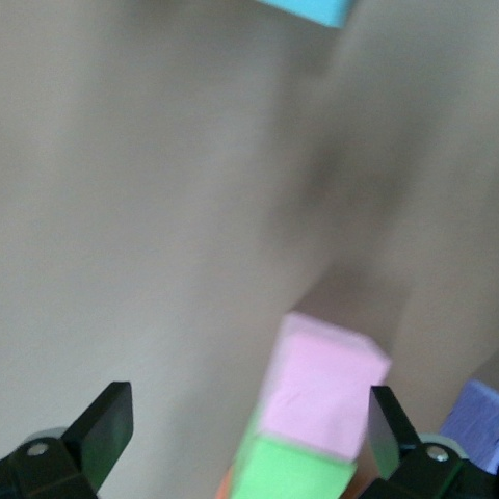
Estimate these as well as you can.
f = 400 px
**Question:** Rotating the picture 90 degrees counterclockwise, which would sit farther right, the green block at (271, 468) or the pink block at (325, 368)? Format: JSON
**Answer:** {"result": "the green block"}

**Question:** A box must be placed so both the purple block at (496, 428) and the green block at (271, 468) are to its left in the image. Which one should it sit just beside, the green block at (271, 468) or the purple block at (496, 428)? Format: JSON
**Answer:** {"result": "the purple block"}

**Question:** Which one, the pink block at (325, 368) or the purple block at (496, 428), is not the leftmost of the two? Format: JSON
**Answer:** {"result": "the purple block"}

